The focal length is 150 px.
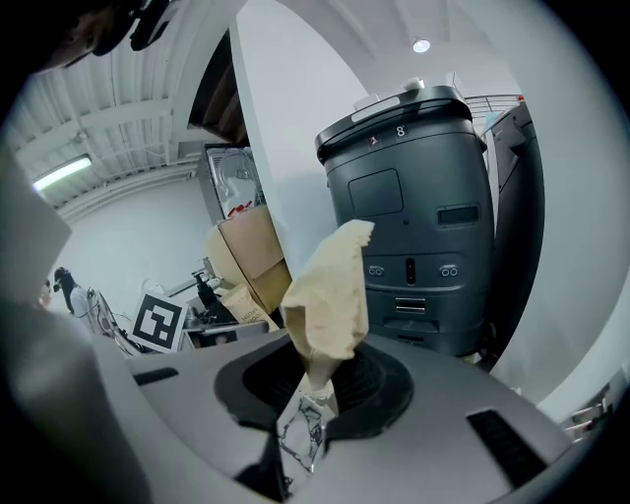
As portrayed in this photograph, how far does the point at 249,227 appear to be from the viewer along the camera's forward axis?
22.65 inches

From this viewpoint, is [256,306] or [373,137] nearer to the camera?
[256,306]

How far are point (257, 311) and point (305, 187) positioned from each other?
1.926ft

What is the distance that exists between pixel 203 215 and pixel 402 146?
3151 mm

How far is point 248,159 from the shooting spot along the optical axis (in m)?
1.28

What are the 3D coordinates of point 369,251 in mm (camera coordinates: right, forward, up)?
(175, 486, 5)

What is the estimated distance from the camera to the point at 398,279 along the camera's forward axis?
454mm

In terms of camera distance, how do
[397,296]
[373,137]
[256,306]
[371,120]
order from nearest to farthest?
[256,306] → [371,120] → [373,137] → [397,296]

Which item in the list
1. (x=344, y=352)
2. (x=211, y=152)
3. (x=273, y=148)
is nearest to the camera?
(x=344, y=352)

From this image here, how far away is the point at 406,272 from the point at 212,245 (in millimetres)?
863

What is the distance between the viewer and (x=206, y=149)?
38.40 inches

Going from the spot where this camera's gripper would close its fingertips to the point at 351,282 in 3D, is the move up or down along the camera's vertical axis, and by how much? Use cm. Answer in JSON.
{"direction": "up", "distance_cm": 3.8}

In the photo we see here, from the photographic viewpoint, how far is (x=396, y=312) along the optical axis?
0.49 m

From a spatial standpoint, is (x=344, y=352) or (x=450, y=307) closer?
(x=344, y=352)

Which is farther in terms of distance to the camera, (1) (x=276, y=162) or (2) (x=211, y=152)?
(2) (x=211, y=152)

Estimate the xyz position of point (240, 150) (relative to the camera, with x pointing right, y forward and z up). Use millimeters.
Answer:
(-772, 1213, 1031)

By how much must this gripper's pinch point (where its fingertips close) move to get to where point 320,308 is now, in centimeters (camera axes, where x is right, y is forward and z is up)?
(0.8, -3.6, 2.6)

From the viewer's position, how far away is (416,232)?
37.3cm

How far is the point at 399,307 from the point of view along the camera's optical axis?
0.48 metres

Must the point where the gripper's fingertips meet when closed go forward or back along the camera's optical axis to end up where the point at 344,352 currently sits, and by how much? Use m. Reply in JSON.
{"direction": "back", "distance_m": 0.037}

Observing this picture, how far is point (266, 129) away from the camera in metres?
0.49

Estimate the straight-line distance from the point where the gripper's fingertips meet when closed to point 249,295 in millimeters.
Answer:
169

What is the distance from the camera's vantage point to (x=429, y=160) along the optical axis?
29.0 cm

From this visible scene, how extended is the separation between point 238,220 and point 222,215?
816 millimetres

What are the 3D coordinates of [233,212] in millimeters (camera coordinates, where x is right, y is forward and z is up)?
(-573, 915, 279)

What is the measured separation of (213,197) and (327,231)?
116.2cm

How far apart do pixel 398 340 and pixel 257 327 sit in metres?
0.59
